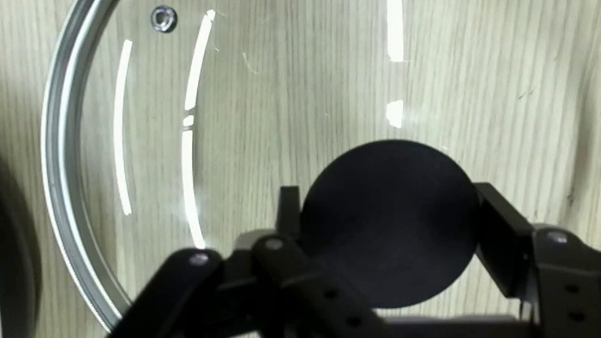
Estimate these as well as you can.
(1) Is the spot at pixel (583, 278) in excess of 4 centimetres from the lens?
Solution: yes
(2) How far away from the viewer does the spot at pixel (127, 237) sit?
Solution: 28.7 centimetres
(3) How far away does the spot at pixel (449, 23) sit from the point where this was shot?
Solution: 25.3 centimetres
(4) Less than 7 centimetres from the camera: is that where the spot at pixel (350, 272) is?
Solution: no
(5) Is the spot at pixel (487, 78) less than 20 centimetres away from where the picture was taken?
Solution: no
